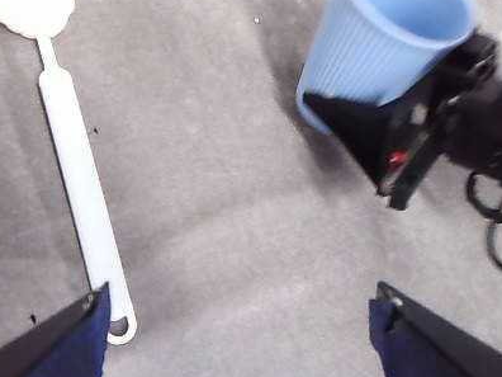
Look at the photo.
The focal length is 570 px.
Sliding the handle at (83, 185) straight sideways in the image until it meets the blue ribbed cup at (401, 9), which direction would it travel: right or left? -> Right.
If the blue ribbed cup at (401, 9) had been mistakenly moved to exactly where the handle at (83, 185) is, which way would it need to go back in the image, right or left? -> Right.
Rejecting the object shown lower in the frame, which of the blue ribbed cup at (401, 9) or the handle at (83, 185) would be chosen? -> The blue ribbed cup.
